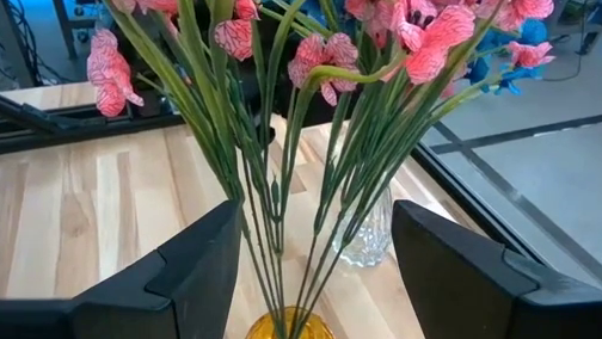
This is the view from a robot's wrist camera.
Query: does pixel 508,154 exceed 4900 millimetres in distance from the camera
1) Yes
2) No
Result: 2
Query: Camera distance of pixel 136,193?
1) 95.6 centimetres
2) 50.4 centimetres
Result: 2
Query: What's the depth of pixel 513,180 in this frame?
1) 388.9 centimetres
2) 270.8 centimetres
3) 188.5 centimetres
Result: 3
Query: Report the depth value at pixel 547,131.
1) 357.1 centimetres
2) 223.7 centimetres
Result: 2
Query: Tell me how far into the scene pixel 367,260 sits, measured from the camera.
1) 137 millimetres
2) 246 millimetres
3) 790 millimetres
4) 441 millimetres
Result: 4
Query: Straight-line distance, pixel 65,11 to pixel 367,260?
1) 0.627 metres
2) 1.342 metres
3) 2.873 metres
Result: 3
